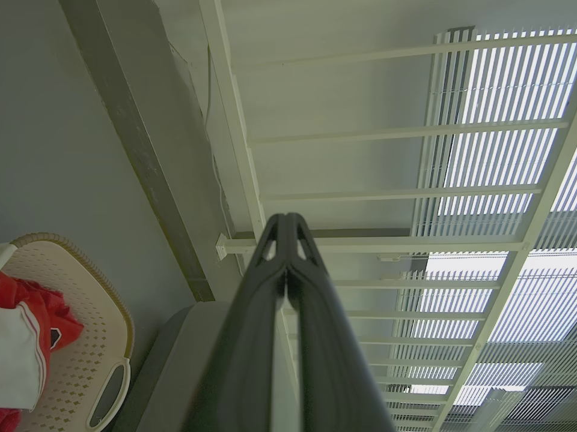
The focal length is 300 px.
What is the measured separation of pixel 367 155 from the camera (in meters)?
1.04

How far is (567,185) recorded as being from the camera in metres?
1.00

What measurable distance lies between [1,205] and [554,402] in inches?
105.45

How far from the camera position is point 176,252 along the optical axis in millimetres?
872

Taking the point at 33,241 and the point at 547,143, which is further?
the point at 547,143

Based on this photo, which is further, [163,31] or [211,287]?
[211,287]

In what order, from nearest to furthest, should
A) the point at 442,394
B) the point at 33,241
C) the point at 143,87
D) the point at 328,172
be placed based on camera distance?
the point at 33,241
the point at 143,87
the point at 328,172
the point at 442,394

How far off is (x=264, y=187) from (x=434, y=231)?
0.64 metres

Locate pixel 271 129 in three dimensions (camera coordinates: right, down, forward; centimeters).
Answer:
(-6.1, -30.4, 101.5)

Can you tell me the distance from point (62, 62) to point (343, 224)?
930 millimetres

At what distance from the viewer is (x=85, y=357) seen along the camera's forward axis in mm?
460

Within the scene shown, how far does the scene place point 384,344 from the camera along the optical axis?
53.59 inches

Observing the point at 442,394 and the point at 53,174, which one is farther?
the point at 442,394

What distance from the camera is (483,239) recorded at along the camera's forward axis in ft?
3.11

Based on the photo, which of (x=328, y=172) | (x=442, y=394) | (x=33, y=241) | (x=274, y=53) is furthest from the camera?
(x=442, y=394)

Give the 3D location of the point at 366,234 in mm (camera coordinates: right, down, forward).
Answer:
(295, 71, 1130)

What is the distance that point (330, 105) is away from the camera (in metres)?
0.95

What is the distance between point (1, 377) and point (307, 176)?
96.5 centimetres

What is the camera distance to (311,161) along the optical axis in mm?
1075

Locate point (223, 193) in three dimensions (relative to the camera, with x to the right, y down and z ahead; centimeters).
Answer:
(-24.9, -8.8, 111.3)

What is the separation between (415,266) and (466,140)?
1.609ft

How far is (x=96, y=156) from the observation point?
1.926 ft

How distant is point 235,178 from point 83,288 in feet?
2.38
